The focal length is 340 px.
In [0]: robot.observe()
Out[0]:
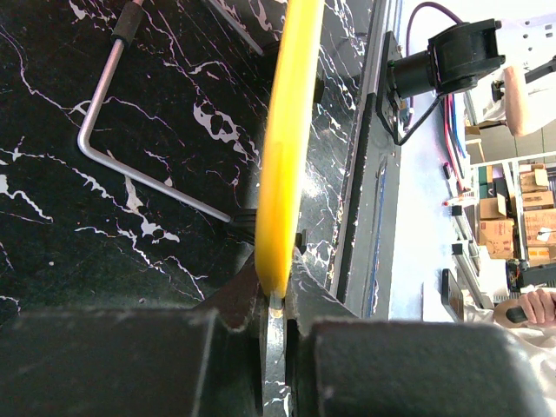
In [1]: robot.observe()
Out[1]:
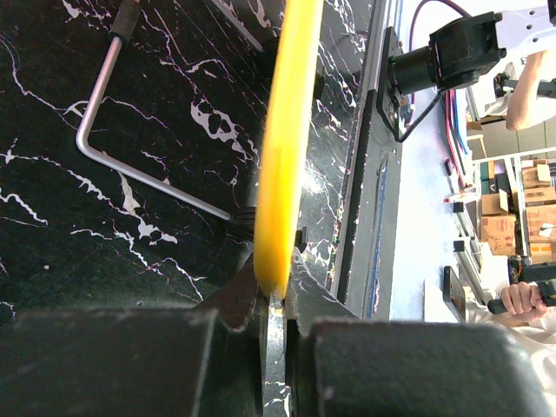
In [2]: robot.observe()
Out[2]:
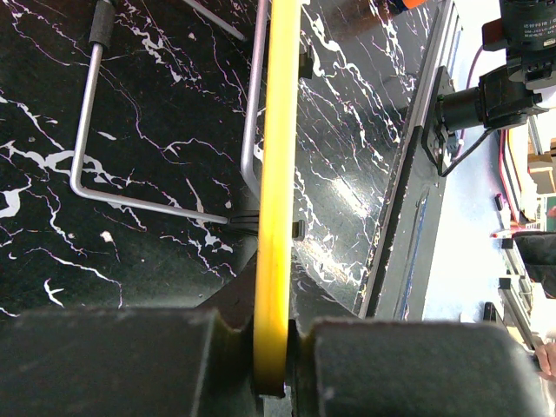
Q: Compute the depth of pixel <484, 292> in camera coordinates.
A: Pixel <484, 292> sits about 28.1 inches away.
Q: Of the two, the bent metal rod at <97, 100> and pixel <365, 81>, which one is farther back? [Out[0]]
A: It would be pixel <365, 81>.
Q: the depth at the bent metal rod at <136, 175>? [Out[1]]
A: Close to 7.4 inches.
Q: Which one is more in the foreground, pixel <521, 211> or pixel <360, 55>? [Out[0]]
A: Pixel <360, 55> sits closer.
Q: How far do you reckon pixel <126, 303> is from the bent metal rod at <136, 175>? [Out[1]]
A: ~2.7 inches
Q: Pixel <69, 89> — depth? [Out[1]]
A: About 6.5 inches from the camera.
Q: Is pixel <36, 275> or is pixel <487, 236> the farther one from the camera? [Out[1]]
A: That would be pixel <487, 236>.
